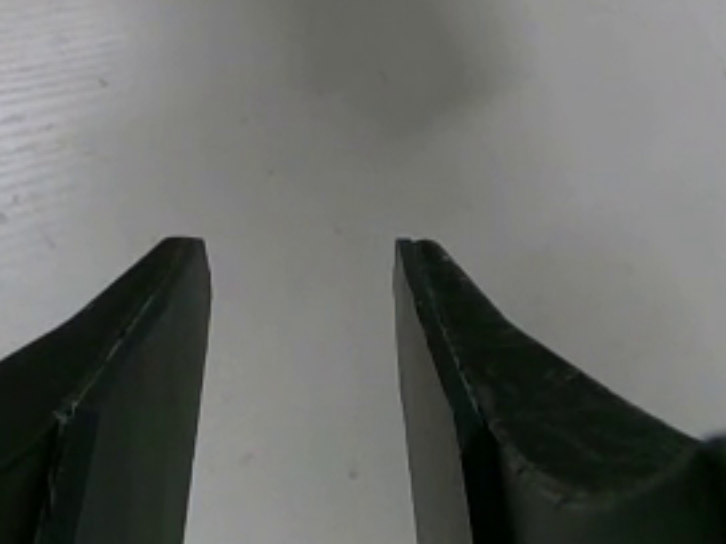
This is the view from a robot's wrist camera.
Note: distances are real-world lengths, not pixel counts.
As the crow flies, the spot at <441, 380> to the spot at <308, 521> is 21.2 cm.
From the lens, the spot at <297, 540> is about 29.3 cm away.
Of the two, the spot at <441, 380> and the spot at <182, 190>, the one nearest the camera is the spot at <441, 380>.
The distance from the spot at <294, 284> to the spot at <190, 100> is 6.2 cm.
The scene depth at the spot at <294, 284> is 31.1 cm.
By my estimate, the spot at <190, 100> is 30.5 cm from the camera.
